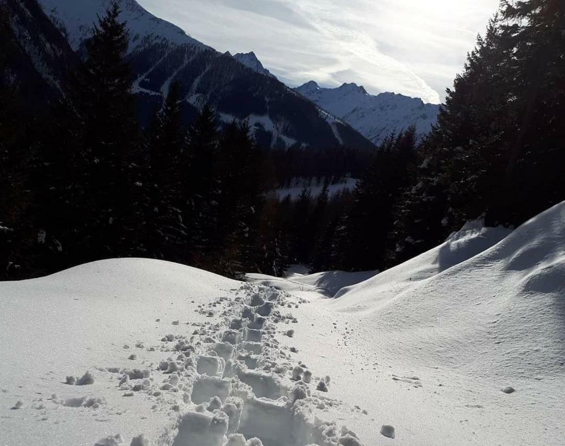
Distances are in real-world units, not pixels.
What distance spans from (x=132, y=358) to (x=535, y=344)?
22.8ft

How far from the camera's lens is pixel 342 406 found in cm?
449

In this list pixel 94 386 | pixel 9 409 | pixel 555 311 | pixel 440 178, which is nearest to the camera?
pixel 9 409

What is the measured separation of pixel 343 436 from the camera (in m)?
3.71

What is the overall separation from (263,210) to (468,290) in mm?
32643

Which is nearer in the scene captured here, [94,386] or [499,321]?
[94,386]

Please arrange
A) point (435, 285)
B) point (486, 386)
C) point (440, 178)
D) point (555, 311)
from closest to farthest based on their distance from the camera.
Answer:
point (486, 386), point (555, 311), point (435, 285), point (440, 178)

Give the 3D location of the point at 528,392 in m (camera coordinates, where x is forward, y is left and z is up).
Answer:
(5.37, -3.83, -2.64)

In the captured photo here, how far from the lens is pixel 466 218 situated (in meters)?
16.2

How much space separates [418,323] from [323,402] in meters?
5.61

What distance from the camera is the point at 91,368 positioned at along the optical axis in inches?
167

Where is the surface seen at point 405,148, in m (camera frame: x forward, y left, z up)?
(29.42, -10.50, 6.35)

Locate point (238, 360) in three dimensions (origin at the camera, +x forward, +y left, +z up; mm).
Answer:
(5375, 688, -2137)

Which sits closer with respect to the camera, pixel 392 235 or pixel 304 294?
pixel 304 294

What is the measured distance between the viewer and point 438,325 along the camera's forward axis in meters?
8.60

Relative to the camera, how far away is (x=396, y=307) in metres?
10.7

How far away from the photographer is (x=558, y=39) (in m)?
13.0

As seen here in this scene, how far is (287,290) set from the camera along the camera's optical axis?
23.4 metres

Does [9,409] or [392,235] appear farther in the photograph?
[392,235]

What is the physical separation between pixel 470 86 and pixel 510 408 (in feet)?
68.9

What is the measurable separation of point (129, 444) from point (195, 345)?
2.55m

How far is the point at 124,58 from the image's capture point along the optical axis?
1806 centimetres

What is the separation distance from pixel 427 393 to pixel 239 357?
311cm
